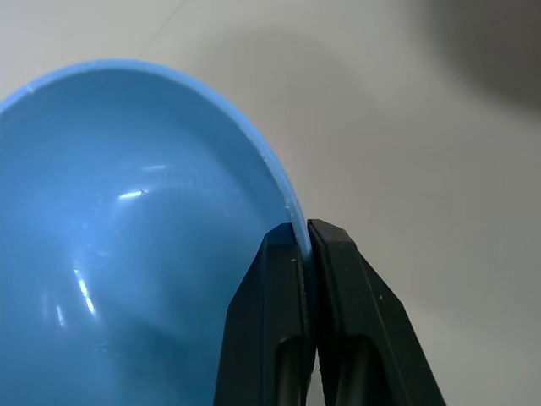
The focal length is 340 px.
the camera and the blue bowl at <127, 236> more than 10 inches apart?
A. No
B. Yes
Answer: A.
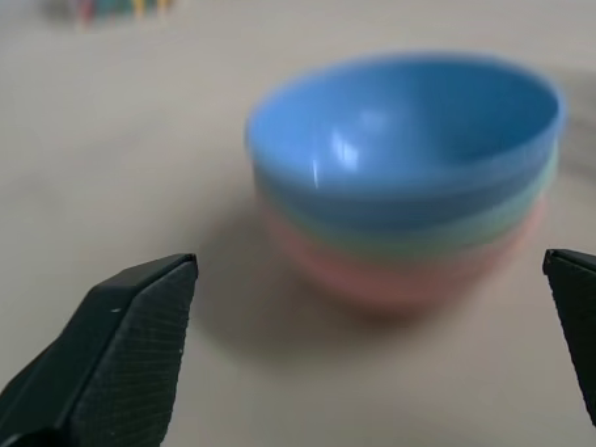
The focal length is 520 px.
the camera and the spot at pixel <335, 216> more than 16 inches apart?
A. Yes
B. No
Answer: B.
